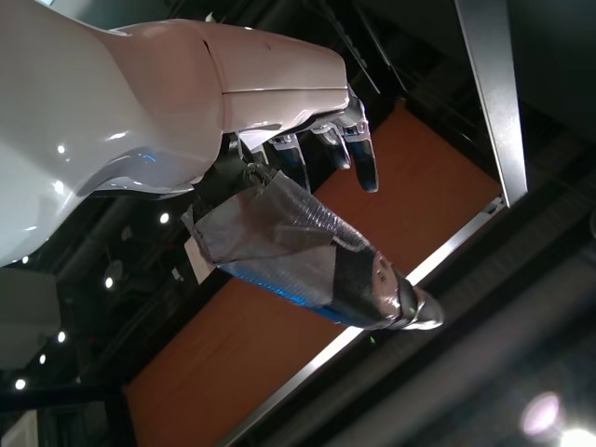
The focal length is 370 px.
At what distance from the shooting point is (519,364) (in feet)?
7.776

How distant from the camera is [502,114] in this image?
1.171ft

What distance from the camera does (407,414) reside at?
8.714ft

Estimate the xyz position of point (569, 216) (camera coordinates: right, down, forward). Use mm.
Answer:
(1805, -51, 2508)

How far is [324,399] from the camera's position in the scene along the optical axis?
3.045 metres

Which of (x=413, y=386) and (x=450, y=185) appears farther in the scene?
(x=413, y=386)

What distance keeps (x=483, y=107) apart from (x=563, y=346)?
2.567 meters

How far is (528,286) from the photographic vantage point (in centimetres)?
248.1

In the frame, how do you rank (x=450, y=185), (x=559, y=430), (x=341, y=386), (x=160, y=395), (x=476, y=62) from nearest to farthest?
(x=476, y=62) → (x=450, y=185) → (x=160, y=395) → (x=559, y=430) → (x=341, y=386)

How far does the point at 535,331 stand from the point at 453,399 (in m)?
0.706

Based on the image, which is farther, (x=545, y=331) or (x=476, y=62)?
(x=545, y=331)

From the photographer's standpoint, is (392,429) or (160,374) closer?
(160,374)

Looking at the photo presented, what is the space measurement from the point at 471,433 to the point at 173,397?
7.684 feet

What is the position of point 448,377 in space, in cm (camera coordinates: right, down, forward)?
(99.9, 107.7, 257.5)

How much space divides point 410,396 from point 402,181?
2.501m

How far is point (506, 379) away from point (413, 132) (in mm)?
2358

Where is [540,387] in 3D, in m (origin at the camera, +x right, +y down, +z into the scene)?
(1.459, 1.019, 2.276)

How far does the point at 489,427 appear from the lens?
2365 mm

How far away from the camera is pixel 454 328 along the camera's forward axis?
8.701ft

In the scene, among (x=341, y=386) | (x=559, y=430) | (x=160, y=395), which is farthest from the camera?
(x=341, y=386)

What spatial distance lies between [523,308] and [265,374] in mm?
2358

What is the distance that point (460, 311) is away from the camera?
8.761 ft

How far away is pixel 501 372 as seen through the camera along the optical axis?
240.8 cm
